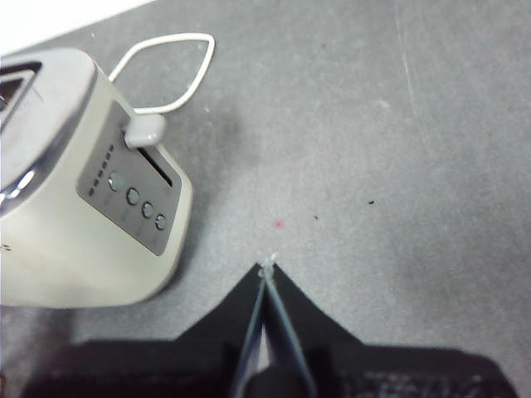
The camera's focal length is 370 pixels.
How wide should I open the fingers to get around the grey lever knob? Roughly is fine. -> Close to 0.03 metres.
Depth estimate for the grey table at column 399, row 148, please. Roughly is fine. -> Roughly 0.36 metres.
What's the range from the camera to the grey lever knob? Roughly is fine. -> The depth is 0.28 metres.
